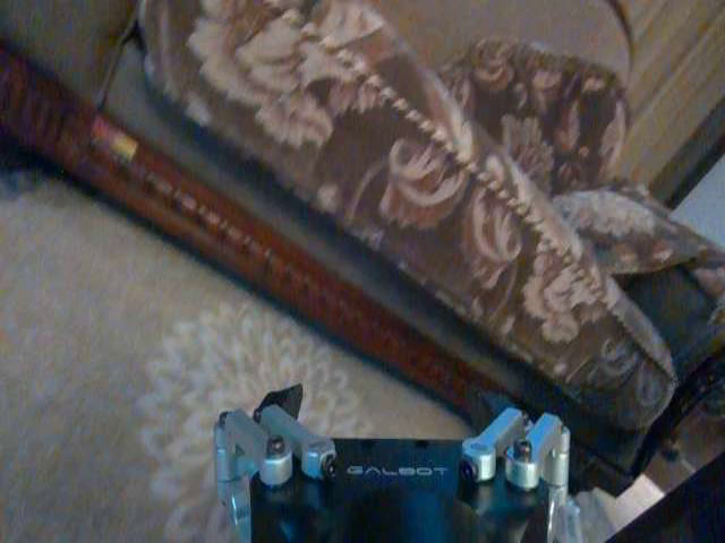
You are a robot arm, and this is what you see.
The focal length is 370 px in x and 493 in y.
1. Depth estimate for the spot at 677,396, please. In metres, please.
1.073
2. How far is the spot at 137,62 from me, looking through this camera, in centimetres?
51.5
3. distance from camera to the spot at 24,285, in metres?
0.489
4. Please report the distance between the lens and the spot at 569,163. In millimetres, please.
1351
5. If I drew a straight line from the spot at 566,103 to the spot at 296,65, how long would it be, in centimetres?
117.6
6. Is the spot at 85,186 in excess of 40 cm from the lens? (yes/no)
yes
